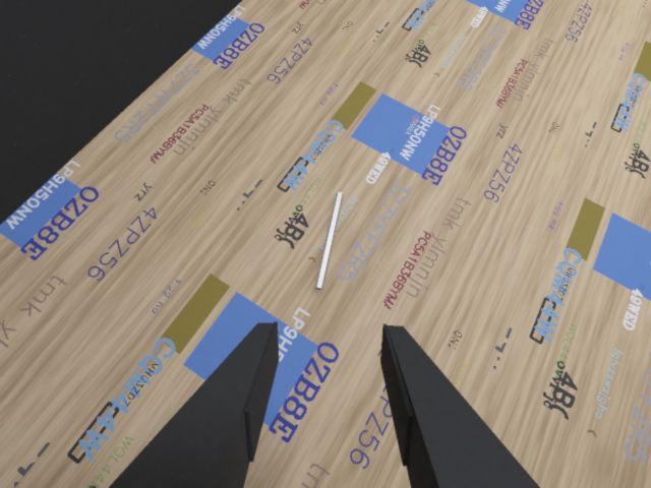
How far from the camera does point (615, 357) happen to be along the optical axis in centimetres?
19.3

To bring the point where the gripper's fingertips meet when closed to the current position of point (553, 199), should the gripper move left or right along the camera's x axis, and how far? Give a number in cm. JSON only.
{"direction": "right", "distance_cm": 15.7}

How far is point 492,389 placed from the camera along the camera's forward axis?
0.183 m

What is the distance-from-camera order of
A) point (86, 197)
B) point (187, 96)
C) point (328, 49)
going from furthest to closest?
point (328, 49) > point (187, 96) > point (86, 197)

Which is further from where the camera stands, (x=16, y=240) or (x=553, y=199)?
(x=553, y=199)

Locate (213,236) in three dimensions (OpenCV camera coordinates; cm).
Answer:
(-7.1, -0.5, 20.5)

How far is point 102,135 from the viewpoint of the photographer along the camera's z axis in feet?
0.741

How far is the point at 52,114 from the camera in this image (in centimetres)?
51.1

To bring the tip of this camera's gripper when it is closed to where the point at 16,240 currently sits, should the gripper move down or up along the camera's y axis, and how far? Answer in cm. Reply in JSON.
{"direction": "up", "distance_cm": 2.9}

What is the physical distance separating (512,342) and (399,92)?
0.192m

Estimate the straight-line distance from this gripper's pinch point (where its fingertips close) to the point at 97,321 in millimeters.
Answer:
164

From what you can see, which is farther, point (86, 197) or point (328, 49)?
point (328, 49)

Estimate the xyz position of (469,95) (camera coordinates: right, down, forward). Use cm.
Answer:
(11.2, -11.6, 25.4)

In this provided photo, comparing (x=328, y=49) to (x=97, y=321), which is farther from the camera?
(x=328, y=49)

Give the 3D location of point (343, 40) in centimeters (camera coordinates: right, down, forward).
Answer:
(1.5, -16.7, 26.6)

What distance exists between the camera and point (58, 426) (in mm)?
168

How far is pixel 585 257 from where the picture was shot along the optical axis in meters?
0.213

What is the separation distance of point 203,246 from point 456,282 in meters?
0.159

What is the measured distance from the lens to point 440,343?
19.0 centimetres

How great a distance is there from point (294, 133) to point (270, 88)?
0.146 ft

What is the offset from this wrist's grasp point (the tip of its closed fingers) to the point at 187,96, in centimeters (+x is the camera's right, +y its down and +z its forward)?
(-10.3, -13.6, 15.2)

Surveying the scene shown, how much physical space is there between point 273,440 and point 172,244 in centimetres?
12.7

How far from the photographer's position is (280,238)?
8.15 inches

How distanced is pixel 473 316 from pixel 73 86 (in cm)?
65.4

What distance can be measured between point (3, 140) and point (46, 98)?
0.283 ft

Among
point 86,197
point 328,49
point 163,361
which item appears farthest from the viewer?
point 328,49

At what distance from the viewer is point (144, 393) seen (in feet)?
0.572
